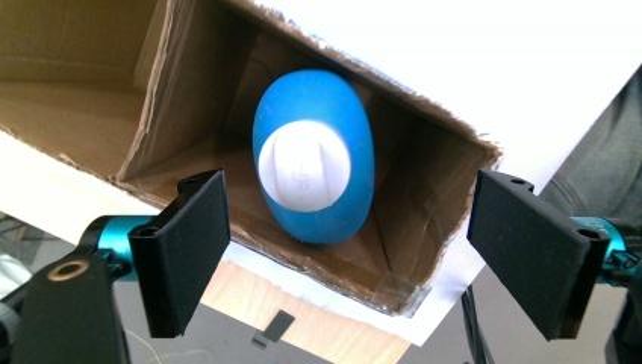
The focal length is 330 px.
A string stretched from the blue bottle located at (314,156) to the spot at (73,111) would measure 17.1 cm.
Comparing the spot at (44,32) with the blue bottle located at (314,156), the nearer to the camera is the blue bottle located at (314,156).
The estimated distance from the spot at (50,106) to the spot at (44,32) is 5.1 cm.
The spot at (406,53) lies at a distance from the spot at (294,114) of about 19.8 cm.
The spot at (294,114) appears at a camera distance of 12.7 cm.
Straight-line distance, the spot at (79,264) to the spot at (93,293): 1.1 cm.
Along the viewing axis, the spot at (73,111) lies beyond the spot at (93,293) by 13.6 cm.
